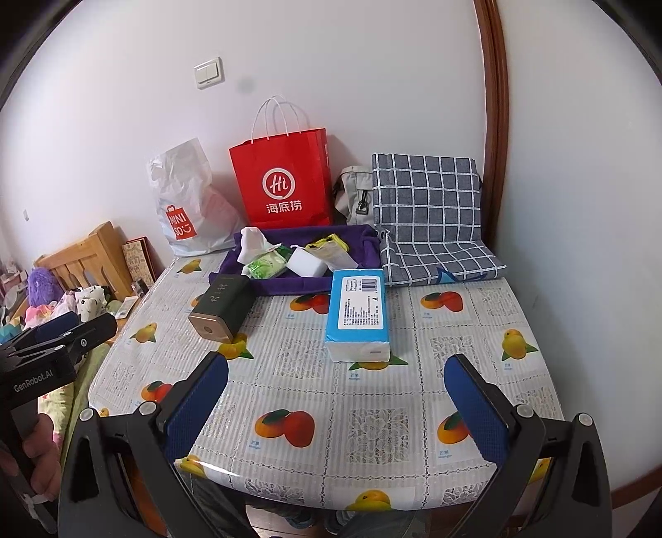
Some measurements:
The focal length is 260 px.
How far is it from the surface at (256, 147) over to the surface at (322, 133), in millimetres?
Close to 167 millimetres.

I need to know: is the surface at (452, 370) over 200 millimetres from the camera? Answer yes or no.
no

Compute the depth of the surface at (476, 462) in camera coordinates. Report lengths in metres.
Approximately 0.225 metres.

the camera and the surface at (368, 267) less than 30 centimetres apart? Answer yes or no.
no

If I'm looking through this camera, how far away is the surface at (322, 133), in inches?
22.3 inches, roughly.

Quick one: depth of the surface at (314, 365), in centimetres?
It's 37.5 centimetres away.

